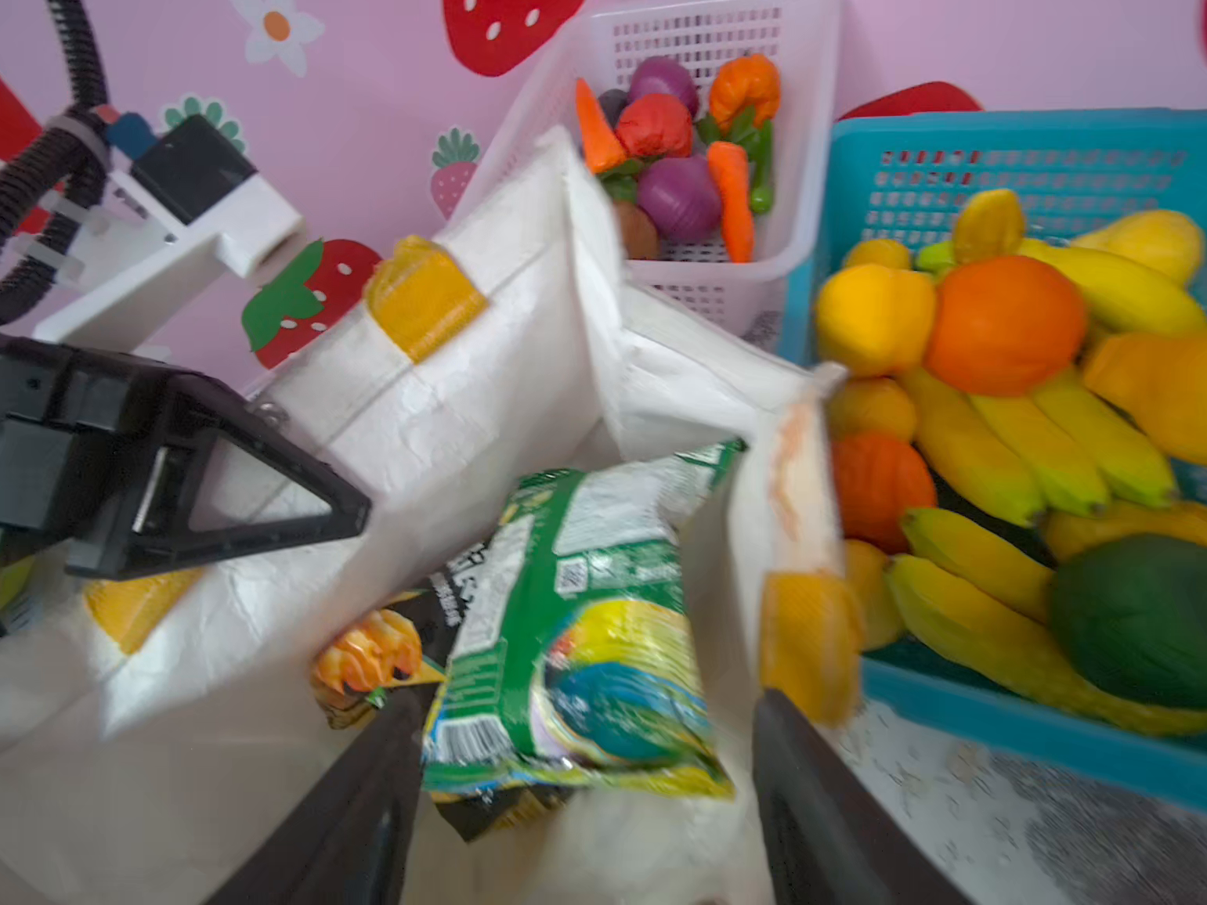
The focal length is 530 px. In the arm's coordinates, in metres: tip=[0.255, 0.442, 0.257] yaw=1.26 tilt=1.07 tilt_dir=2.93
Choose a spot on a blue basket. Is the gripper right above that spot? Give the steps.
Blue basket: at (1046, 163)
Going straight down, the gripper lands at: (628, 755)
Error right in the picture ≈ 0.284 m
Error up in the picture ≈ 0.311 m
Picture right, in the arm's axes = (cos(yaw), sin(yaw)) = (cos(1.26), sin(1.26)) = (0.306, 0.952)
Picture up, in the arm's axes = (-sin(yaw), cos(yaw)) = (-0.952, 0.306)
Move = error right × picture right + error up × picture up = 0.284 × (0.306, 0.952) + 0.311 × (-0.952, 0.306) = (-0.209, 0.366) m
Target = tip + move = (0.255, 0.442) + (-0.209, 0.366) = (0.046, 0.808) m
Distance to move = √((-0.209)² + 0.366²) = 0.421 m
Lined up (within 0.02 m)? 0.421 ≥ 0.02, so no
